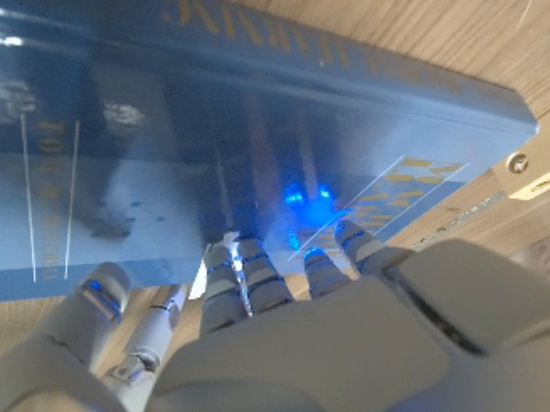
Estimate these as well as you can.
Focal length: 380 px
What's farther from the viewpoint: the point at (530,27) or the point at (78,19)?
point at (530,27)
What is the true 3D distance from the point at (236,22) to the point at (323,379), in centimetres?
7.4
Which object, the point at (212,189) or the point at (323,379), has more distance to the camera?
point at (212,189)
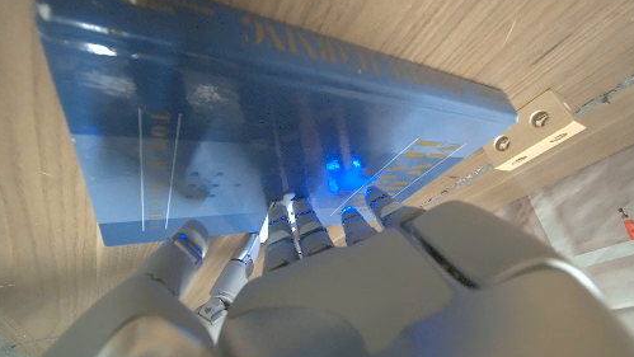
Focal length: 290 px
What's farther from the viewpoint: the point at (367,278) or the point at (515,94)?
point at (515,94)
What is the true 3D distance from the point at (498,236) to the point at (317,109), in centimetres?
6.7
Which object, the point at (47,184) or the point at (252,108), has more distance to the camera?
point at (47,184)
